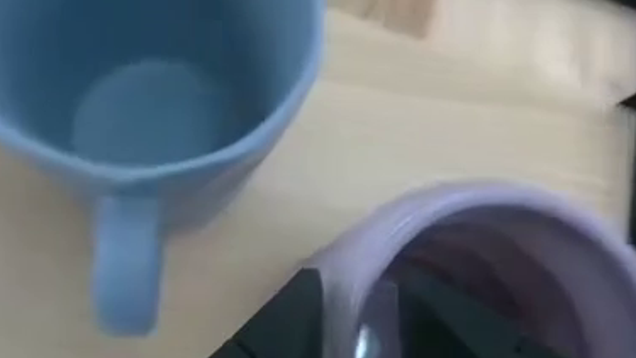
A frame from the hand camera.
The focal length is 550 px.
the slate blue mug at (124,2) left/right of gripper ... Left
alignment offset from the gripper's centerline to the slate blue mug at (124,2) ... Left by 7.0 cm, up by 5.1 cm
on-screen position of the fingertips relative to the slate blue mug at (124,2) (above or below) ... Below
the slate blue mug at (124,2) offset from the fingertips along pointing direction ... 9.3 cm
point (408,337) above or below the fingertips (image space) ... Below
